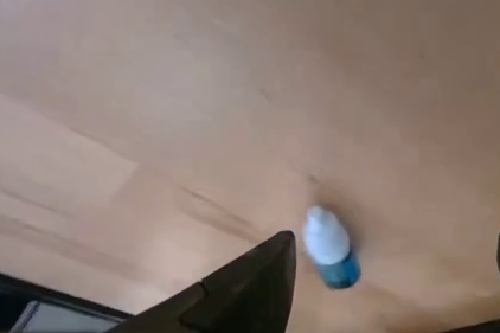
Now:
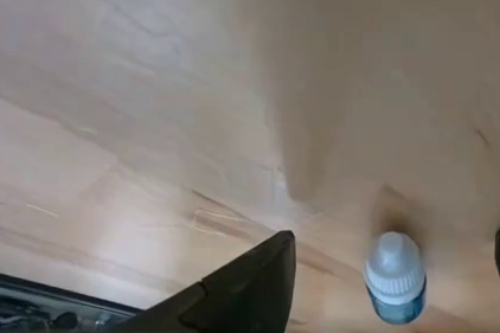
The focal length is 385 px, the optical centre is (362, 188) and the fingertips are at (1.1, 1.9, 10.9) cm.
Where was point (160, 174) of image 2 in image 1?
[170, 180]
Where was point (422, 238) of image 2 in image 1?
[353, 221]
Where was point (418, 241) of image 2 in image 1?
[348, 222]
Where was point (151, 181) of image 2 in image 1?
[163, 187]
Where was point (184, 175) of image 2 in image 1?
[190, 180]
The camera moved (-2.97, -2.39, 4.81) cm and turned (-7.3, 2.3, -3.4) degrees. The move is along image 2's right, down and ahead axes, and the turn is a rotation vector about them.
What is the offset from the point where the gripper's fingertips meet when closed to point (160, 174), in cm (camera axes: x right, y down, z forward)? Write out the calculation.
Match in image 1: (170, 180)
Lens distortion: small
Corrected for the turn = (170, 180) rotated by (7.3, -2.3, 3.4) degrees = (150, 118)
Shift in y = 118 - 174 = -56 px
Pixels from centre = 118 - 188 = -70 px
Depth = (focal length * move down - pixels from centre * move ahead) / shift = (385 * (-2.39) - (-70) * 4.81) / (-56) = (-920.15 - (-336.7)) / (-56) = -583.45 / (-56) = 10.4 cm
Right of the camera = (x - centre x) * depth / focal length = (160 - 362) * 10.4 / 385 = -5.5 cm
Down from the camera = (y - centre y) * depth / focal length = (174 - 188) * 10.4 / 385 = -0.4 cm
From the fingertips = (right, down, depth) - fingertips = (-5.5, -0.4, 10.4) - (1.1, 1.9, 10.9) = (-6.6, -2.3, -0.5) cm
Would closing now pinch that exact spot? no
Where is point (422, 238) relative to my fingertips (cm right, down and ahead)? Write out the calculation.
Match in image 1: (353, 221)
Lens distortion: small
Corrected for the turn = (353, 221) rotated by (7.3, -2.3, 3.4) degrees = (337, 171)
Shift in x = 337 - 422 = -85 px
Pixels from centre = 337 - 362 = -25 px
Depth = (focal length * move right - pixels from centre * move ahead) / shift = (385 * (-2.97) - (-25) * 4.81) / (-85) = (-1143.45 - (-120.25)) / (-85) = -1023.2 / (-85) = 12.0 cm
Right of the camera = (x - centre x) * depth / focal length = (422 - 362) * 12.0 / 385 = 1.9 cm
Down from the camera = (y - centre y) * depth / focal length = (238 - 188) * 12.0 / 385 = 1.6 cm
From the fingertips = (right, down, depth) - fingertips = (1.9, 1.6, 12.0) - (1.1, 1.9, 10.9) = (0.8, -0.3, 1.1) cm
Would closing now pinch that exact spot? maybe
